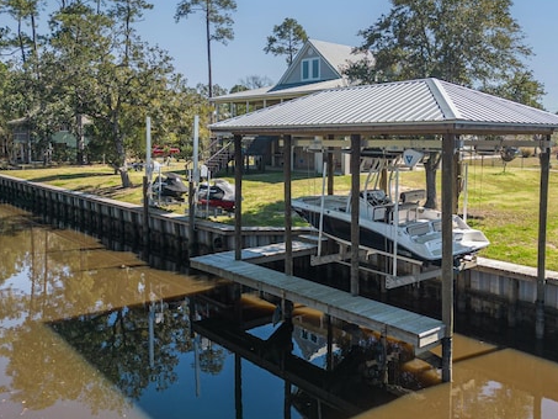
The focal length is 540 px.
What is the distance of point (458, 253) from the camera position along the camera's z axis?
932 cm

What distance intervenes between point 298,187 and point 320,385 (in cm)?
1301

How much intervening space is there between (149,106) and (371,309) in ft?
54.4

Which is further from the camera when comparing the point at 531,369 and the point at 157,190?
the point at 157,190

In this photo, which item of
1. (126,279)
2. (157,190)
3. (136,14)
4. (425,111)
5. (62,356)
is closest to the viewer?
(425,111)

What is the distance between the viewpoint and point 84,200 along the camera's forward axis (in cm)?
2290

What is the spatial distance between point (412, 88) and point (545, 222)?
11.1 ft

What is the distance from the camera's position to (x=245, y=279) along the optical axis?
1064 centimetres

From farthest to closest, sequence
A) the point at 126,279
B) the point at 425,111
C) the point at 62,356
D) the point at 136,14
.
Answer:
the point at 136,14, the point at 126,279, the point at 62,356, the point at 425,111

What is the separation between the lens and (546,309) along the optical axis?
9.25m

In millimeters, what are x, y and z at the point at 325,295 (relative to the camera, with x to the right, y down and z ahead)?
(822, 1482, 9388)

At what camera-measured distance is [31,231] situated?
2194 centimetres

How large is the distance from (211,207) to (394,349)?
944 centimetres

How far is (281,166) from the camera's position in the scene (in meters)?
28.9

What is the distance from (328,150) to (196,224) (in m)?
6.65

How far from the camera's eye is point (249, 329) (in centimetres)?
1109

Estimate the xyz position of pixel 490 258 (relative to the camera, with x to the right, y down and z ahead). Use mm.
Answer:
(4437, 1020, 11030)

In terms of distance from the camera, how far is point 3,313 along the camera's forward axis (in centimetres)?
1240

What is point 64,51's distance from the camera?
24.2 metres

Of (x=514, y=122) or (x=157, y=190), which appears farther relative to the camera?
(x=157, y=190)

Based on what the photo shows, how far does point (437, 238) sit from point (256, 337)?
4.00 m

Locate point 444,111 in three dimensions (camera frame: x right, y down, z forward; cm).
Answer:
(231, -137, 733)
